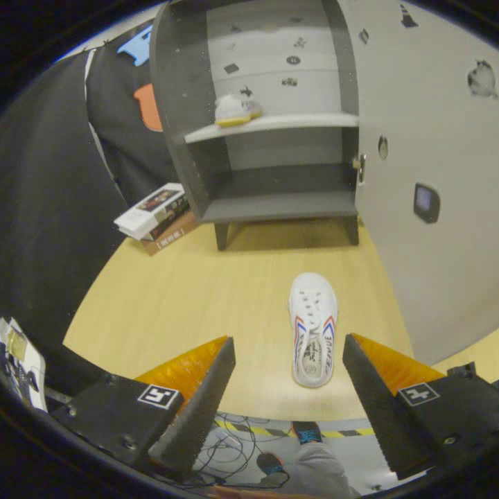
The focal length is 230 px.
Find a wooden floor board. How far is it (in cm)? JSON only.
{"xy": [179, 298], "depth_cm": 47.4}
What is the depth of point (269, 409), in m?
0.28
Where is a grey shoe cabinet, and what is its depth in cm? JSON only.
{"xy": [276, 201], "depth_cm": 49.3}
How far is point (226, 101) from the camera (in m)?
0.29
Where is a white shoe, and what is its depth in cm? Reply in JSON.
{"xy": [312, 328], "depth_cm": 33.1}
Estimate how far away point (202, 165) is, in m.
0.43
